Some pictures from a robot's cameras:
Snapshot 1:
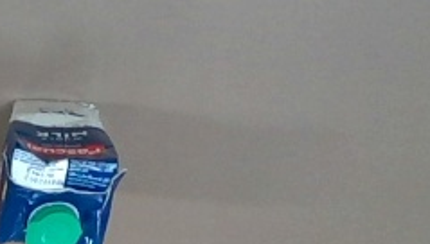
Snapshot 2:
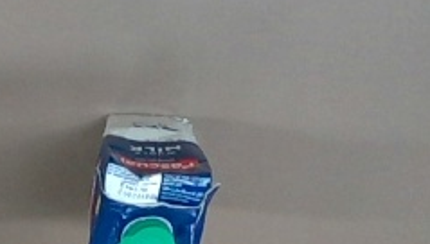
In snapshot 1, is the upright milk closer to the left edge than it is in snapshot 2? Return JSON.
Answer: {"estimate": "yes"}
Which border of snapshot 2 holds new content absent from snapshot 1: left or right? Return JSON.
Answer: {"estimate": "left"}
